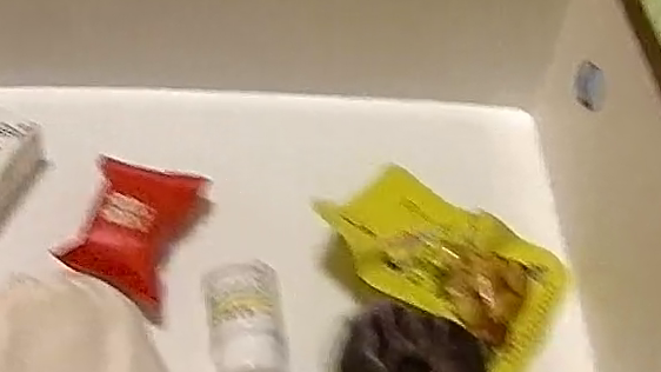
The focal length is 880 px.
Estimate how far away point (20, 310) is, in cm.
27.2
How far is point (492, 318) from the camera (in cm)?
34.7
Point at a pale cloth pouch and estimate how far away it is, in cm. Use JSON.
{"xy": [65, 371], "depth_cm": 27.6}
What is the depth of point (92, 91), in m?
0.407
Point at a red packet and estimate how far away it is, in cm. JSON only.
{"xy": [135, 230], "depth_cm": 33.7}
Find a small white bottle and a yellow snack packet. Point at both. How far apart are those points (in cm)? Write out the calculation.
Small white bottle: at (247, 330), depth: about 32.0 cm
Yellow snack packet: at (441, 265), depth: about 35.2 cm
Offset across the image: about 8.0 cm
Depth offset = 35.2 - 32.0 = 3.2 cm
Total distance = sqrt(offset across the image^2 + depth offset^2) = sqrt(8.0^2 + 3.2^2) = 8.6 cm
